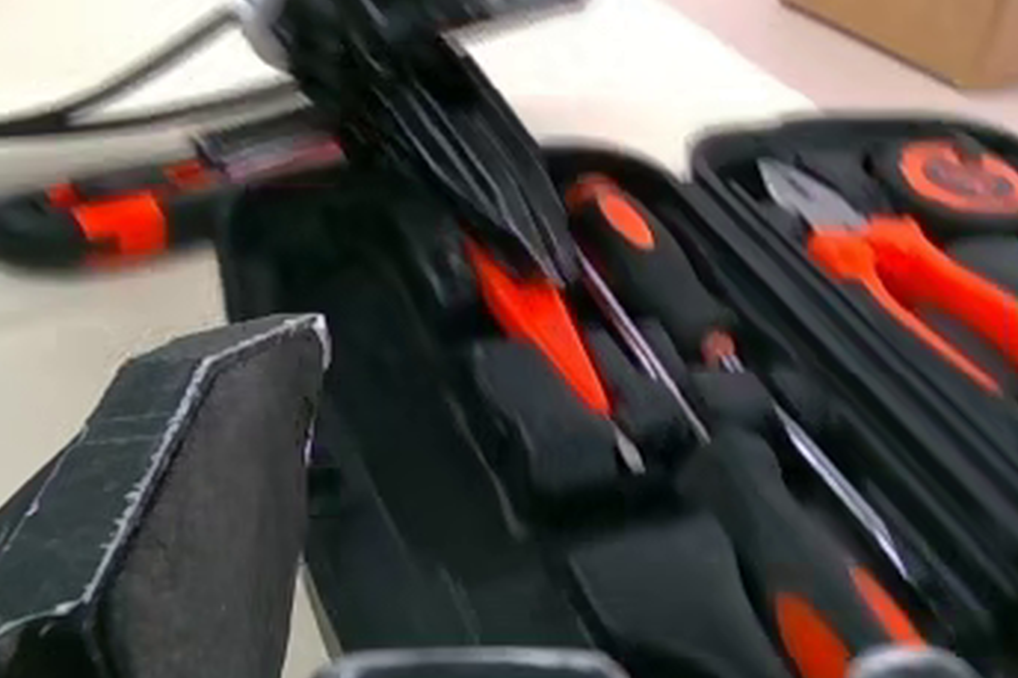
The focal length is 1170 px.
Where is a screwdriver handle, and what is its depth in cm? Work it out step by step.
Location: (818, 599)
Edge pixels: (754, 600), (832, 537)
Size in the image = √((832 - 754)² + (600 - 537)²) = 100 px
True size ≈ 2.1 cm
Distance = focal length · true size / size in the image = 1170 · 2.1 / 100 = 24.6 cm
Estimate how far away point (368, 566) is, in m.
0.23
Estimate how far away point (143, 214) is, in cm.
33.9
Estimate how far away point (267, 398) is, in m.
0.09
